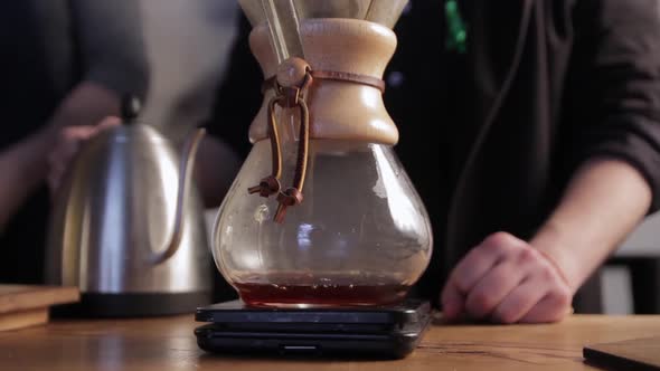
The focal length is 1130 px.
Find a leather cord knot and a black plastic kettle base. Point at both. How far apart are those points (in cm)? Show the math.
Leather cord knot: at (288, 100), depth ≈ 71.9 cm
Black plastic kettle base: at (132, 305), depth ≈ 100.3 cm
Difference across the image ≈ 21.9 cm
Depth difference = 100.3 - 71.9 = 28.4 cm
Distance = √(difference across the image² + depth difference²) = √(21.9² + 28.4²) = 35.9 cm
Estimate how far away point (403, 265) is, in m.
0.737
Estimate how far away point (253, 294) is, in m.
0.740
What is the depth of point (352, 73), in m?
0.740
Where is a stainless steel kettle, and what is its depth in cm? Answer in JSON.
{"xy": [131, 225], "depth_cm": 103.0}
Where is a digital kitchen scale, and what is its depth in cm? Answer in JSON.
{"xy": [313, 329], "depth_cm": 70.4}
